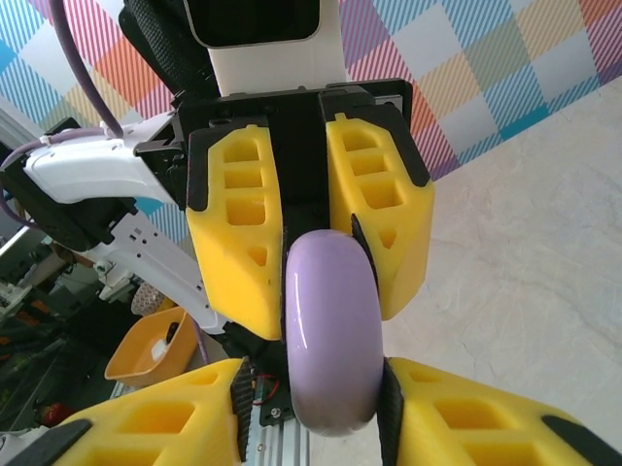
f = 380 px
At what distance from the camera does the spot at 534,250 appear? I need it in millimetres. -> Around 482mm.
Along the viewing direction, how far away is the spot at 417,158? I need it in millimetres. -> Around 112mm.
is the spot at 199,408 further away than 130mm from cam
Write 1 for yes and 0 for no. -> 0
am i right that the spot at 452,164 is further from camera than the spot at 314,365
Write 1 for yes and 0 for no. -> 1
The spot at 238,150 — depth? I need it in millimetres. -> Around 119mm.
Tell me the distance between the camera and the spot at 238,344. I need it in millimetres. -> Around 537mm.
